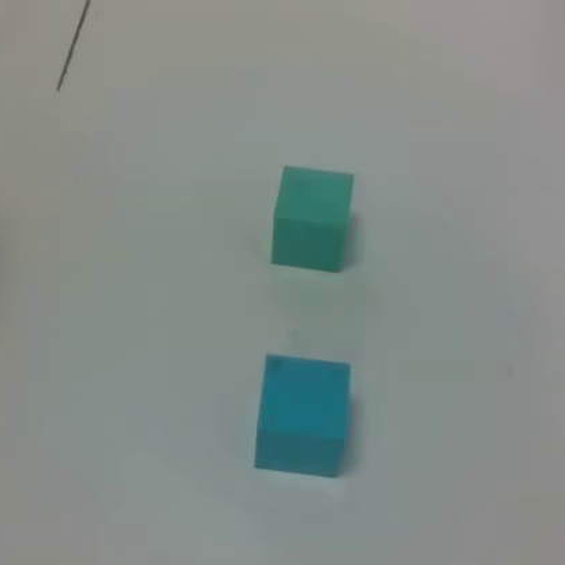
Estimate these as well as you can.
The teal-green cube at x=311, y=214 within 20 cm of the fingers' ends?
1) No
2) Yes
1
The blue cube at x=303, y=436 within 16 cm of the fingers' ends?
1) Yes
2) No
2
